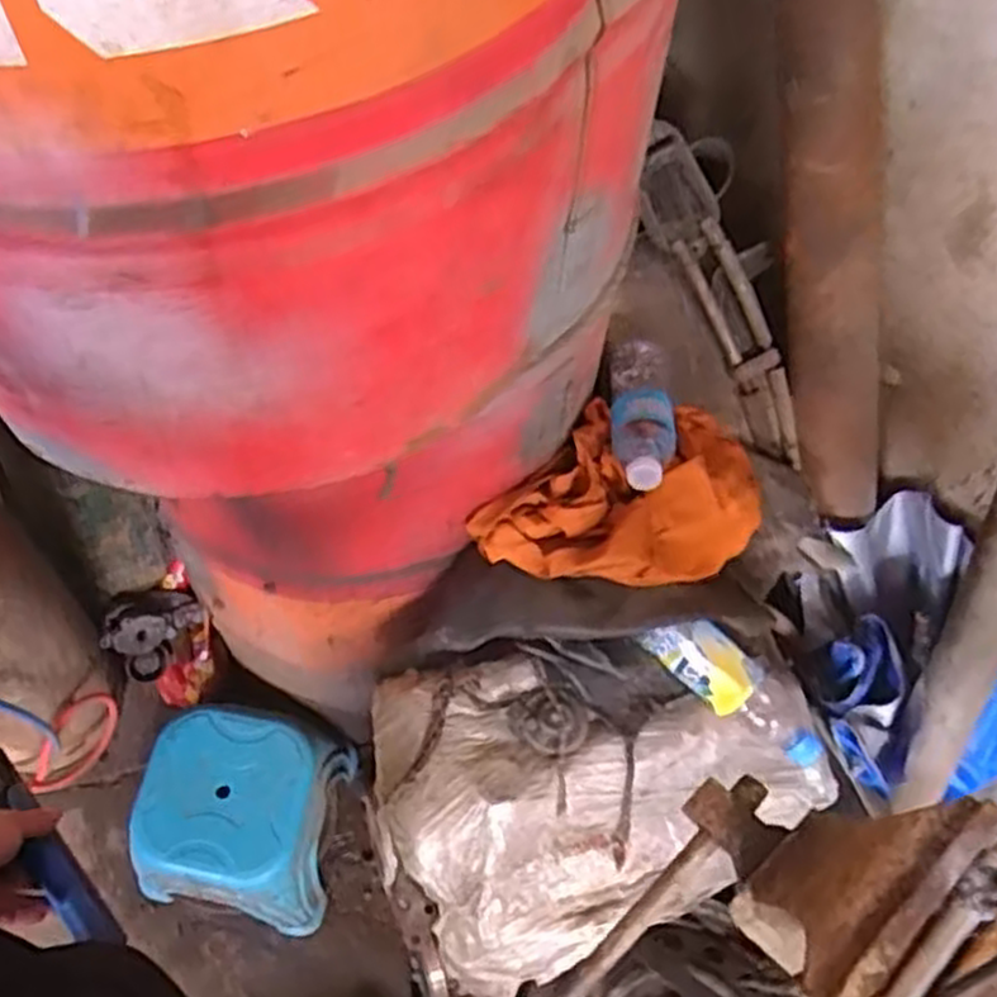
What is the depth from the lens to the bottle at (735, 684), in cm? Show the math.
Opposite edges: (660, 626), (819, 762)
Actual span across the line of sight ~ 21.2 cm
Span in the image = sqrt((819 - 660)**2 + (762 - 626)**2) = 209 px
Focal length ~ 940 px
Distance = focal length * actual span / span in the image = 940 * 21.2 / 209 = 95.3 cm
